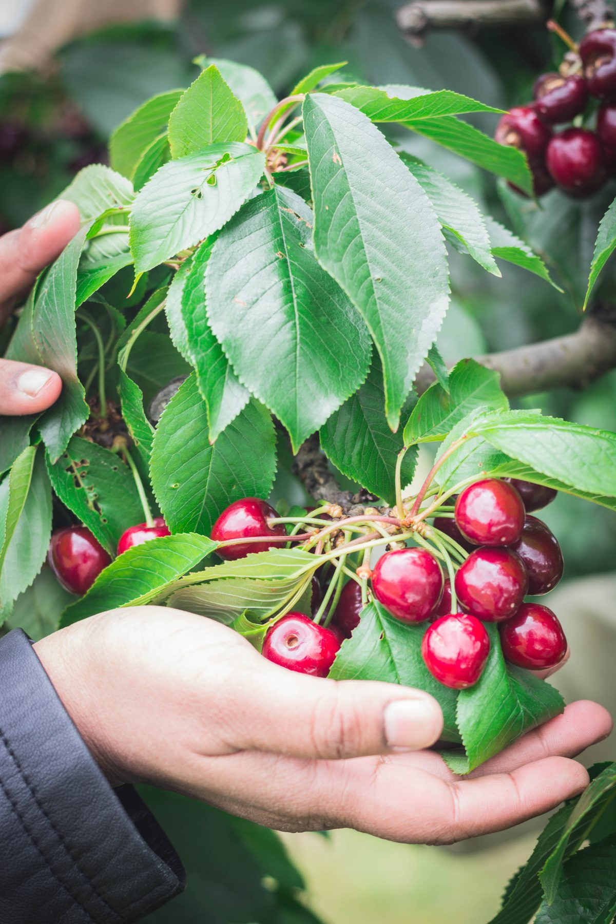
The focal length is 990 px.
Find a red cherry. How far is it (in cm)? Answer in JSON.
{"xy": [408, 584], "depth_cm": 31.1}
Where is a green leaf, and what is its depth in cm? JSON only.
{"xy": [376, 237], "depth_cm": 31.1}
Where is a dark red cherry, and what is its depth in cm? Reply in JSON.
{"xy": [301, 645], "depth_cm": 32.3}
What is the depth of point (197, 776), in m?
0.322
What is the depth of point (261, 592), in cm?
32.9
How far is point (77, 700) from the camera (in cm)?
34.5
